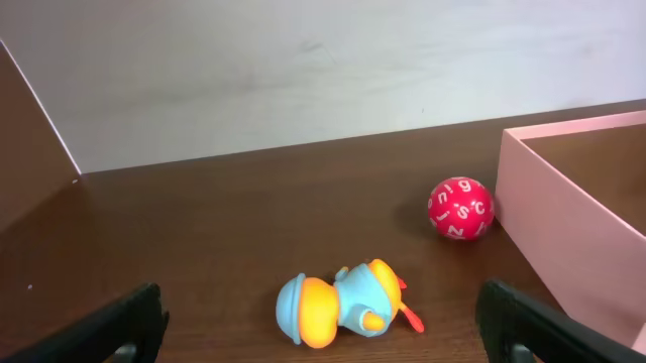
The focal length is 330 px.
An arm moving in from the image's left side grabs the first object it reaches horizontally. Which is it, the duck toy or the red numbered ball? Answer in JSON. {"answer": "the duck toy"}
Printed on a clear overhead transparency and flipped over, which side of the red numbered ball would the duck toy show up on, left or right? Answer in JSON. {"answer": "right"}
